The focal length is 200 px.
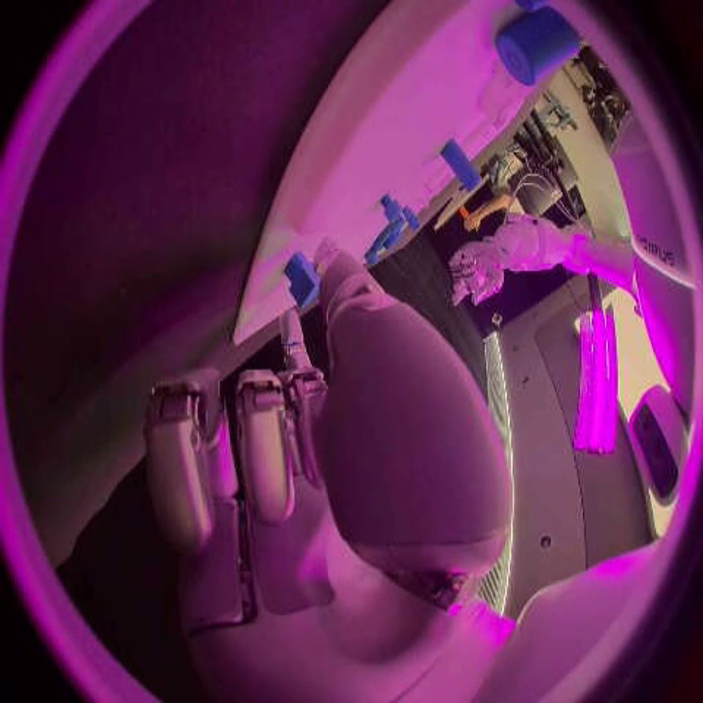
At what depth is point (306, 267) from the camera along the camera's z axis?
0.117m

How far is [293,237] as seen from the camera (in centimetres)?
9.8

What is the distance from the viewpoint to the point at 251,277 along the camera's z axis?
9.9 cm
